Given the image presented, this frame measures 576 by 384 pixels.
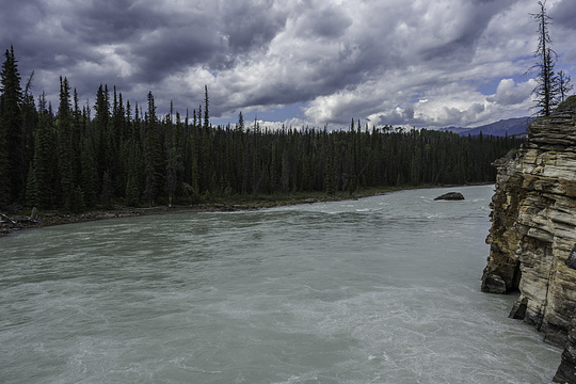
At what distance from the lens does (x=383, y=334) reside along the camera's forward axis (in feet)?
36.1

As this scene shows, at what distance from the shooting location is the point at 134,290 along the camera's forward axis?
16159 mm

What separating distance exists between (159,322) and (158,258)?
11.3 metres

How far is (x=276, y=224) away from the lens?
3841 centimetres

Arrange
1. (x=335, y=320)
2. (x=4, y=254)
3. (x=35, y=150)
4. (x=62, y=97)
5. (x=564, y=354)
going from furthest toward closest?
(x=62, y=97) → (x=35, y=150) → (x=4, y=254) → (x=335, y=320) → (x=564, y=354)

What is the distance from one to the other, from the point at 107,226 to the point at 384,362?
37848 mm

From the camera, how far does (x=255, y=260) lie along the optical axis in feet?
70.3

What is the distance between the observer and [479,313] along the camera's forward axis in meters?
12.5

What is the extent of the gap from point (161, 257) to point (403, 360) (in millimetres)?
17739

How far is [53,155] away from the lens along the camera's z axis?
53.3 m

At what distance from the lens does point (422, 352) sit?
9800 mm

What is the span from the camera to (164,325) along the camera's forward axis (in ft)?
39.9

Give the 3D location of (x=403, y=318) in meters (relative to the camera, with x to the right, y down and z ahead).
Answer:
(3.89, 4.26, 12.12)

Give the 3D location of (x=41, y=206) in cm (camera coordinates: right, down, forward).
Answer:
(-3217, 189, 4780)

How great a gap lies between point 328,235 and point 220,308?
18.1m

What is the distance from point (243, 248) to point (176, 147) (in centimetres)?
4965

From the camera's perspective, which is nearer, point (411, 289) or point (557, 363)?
point (557, 363)

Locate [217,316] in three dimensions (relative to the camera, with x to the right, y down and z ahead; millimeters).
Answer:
(-2515, 4415, 12911)

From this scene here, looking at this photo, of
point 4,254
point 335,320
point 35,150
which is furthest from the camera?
point 35,150

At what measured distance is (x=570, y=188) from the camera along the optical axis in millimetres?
9894

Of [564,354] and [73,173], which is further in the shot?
[73,173]

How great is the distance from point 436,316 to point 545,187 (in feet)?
17.6

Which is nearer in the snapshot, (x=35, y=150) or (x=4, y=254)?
(x=4, y=254)
